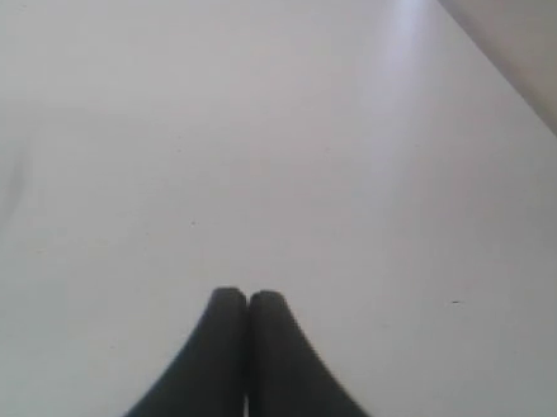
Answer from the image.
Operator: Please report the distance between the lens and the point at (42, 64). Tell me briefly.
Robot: About 51.1 centimeters from the camera.
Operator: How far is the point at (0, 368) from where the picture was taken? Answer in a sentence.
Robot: I'd estimate 28.8 centimeters.
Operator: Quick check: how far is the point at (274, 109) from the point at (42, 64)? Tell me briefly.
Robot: roughly 20.7 centimeters
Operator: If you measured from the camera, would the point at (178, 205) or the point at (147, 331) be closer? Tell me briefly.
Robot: The point at (147, 331), I think.
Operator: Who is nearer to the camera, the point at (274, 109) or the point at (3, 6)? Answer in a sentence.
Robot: It's the point at (274, 109).
